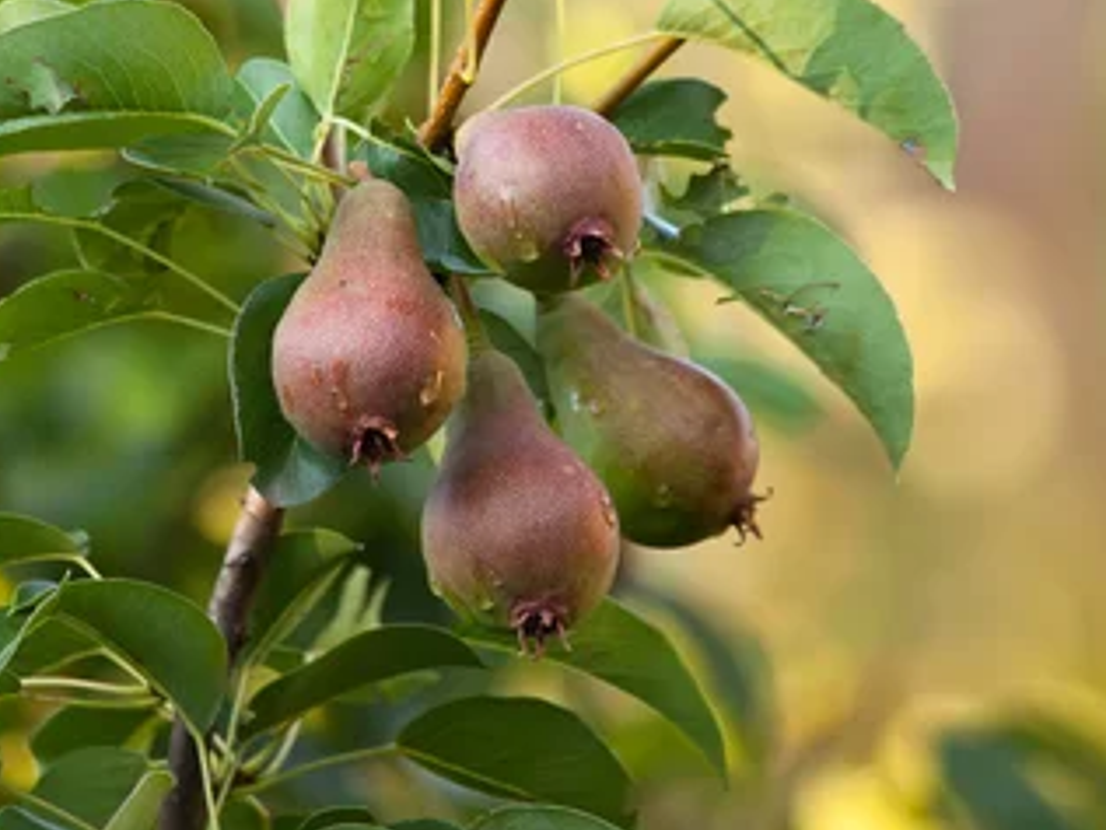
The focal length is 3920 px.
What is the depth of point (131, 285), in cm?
100.4
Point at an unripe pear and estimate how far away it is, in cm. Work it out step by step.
Location: (369, 337)
Opposite edges: (365, 460), (376, 180)
Apparent span = sqrt((376 - 365)**2 + (460 - 180)**2) = 280 px
True span ~ 6.3 cm
Depth = focal length * true span / apparent span = 3920 * 6.3 / 280 = 88.2 cm
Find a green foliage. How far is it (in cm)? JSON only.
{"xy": [824, 47], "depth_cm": 93.5}
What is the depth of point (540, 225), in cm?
87.8
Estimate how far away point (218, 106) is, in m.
0.939
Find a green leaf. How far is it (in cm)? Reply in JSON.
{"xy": [82, 82], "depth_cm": 92.4}
